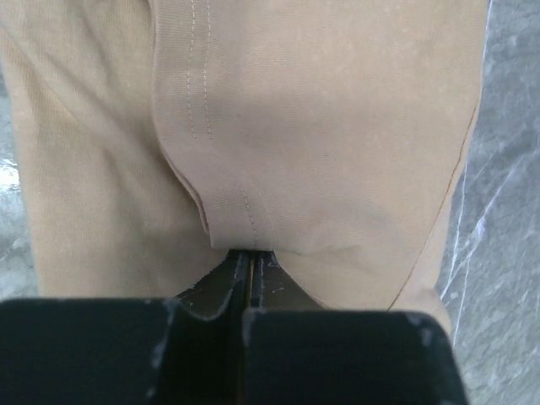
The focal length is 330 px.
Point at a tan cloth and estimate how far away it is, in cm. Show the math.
Location: (310, 124)
Edges: (19, 164), (462, 164)
Span in the image = 462 - 19 = 443 px
Real span ≈ 20.6 cm
Distance from the camera = focal length · real span / span in the image = 330 · 20.6 / 443 = 15.3 cm
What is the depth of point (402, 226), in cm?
17.6
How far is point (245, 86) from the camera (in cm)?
14.0
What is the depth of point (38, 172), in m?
0.114
